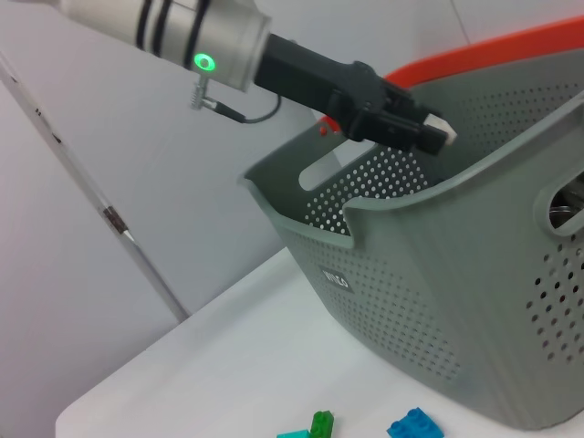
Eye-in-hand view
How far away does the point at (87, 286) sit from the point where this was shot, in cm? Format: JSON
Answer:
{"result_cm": 80.3}
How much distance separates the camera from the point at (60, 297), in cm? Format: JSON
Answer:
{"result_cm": 79.2}
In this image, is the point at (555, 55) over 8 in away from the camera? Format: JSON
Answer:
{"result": true}
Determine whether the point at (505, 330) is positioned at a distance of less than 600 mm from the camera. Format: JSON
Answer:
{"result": true}
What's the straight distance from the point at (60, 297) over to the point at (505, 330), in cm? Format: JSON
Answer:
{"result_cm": 65.3}
